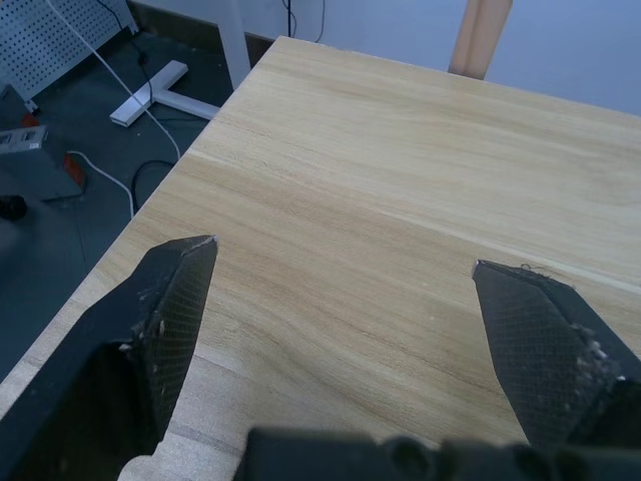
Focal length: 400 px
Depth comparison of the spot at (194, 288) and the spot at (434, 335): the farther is the spot at (434, 335).
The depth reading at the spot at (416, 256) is 17.2 cm.
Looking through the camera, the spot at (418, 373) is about 14.3 cm away.
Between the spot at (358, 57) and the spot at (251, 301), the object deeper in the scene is the spot at (358, 57).
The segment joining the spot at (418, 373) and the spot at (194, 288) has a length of 9.4 cm.
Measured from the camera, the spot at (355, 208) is 18.9 cm away.
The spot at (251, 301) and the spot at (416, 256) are 7.3 cm apart.
